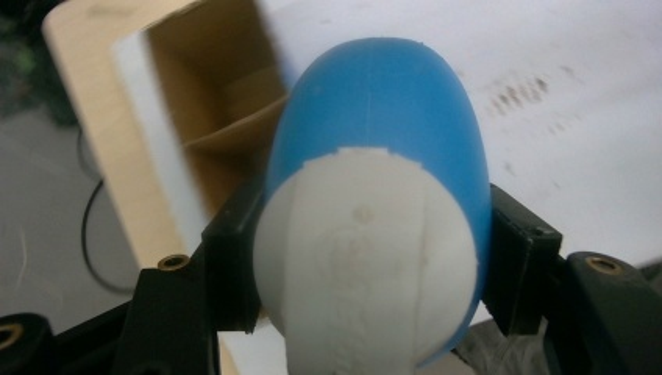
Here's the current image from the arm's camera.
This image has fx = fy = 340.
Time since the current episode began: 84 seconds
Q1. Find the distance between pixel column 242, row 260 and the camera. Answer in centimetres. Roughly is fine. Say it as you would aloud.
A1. seven centimetres

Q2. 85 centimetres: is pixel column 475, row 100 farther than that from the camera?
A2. no

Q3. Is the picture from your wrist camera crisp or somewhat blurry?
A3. It is somewhat blurry, with soft edges across the scene.

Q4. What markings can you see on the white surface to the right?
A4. It has some brownish smudges and specks on it.

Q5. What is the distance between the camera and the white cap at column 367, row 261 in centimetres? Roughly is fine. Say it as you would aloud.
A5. six centimetres

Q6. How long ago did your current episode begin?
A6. 84 seconds ago

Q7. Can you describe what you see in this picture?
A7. Your black gripper is holding a rounded blue and white object above a table with a white surface and an open cardboard box.

